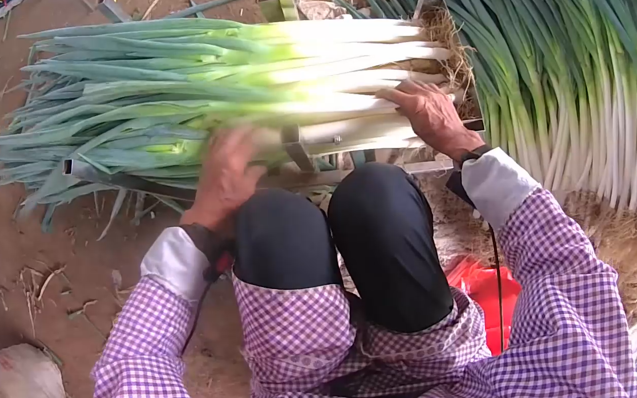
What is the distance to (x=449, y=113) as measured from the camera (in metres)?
0.42

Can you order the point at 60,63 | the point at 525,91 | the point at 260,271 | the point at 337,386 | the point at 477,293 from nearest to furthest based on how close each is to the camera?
the point at 260,271 → the point at 337,386 → the point at 60,63 → the point at 525,91 → the point at 477,293

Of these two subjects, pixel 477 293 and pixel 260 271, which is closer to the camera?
pixel 260 271

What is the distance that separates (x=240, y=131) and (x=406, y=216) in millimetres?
260

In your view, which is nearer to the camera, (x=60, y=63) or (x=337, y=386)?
(x=337, y=386)

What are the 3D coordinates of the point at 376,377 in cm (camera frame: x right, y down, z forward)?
(8.4, 25.1, 37.9)

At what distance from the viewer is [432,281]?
1.124 feet

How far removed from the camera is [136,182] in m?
0.55

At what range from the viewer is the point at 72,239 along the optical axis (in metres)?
0.87

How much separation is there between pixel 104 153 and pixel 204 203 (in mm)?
201

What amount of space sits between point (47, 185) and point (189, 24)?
1.321 ft

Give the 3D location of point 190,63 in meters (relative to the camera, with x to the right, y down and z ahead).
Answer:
(-0.216, -0.227, 0.460)

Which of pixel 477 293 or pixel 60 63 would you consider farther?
pixel 477 293

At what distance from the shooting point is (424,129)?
0.43 metres

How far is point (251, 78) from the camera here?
0.48m

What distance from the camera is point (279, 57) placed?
1.607 ft

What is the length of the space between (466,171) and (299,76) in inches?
11.95

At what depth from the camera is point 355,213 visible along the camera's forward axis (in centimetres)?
33.5

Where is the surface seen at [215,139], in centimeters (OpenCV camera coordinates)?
(-15.3, -8.7, 44.1)

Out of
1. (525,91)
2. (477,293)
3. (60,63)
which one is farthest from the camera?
(477,293)

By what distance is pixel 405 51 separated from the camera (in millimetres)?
486

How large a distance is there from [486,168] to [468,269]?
21.44 inches

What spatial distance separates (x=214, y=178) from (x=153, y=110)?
0.14 meters
